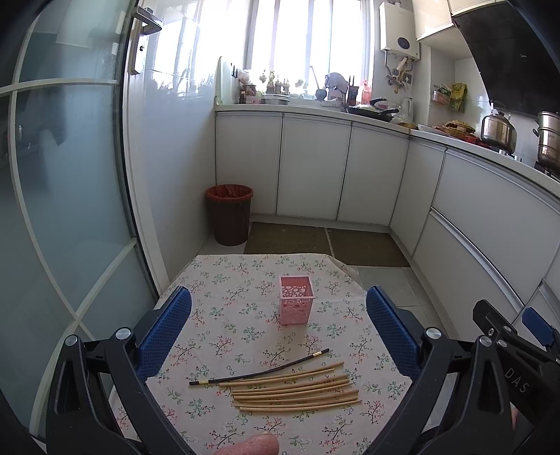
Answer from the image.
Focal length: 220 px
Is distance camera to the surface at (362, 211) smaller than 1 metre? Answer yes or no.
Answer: No
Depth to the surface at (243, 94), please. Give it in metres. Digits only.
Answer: 1.444
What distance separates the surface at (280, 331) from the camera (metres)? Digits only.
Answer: 0.473
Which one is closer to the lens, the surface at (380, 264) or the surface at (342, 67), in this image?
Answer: surface at (380, 264)
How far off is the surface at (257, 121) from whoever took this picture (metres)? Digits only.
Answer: 1.142
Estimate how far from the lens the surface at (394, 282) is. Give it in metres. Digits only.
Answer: 1.020
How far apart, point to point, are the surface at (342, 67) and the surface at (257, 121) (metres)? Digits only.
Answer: 1.068
